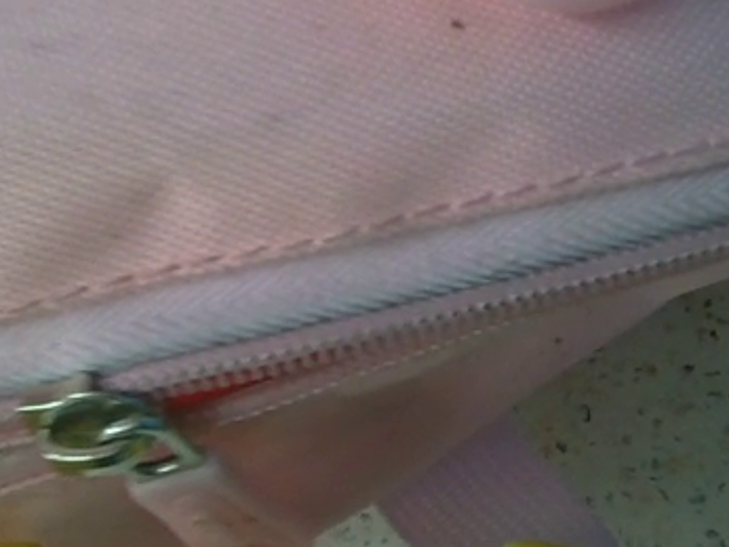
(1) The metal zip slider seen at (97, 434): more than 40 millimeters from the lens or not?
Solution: Yes.
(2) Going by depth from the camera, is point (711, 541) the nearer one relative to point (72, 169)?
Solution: No.
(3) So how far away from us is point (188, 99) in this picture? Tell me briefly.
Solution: Estimated at 74 millimeters.
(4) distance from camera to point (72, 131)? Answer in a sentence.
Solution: I'd say 71 millimeters.
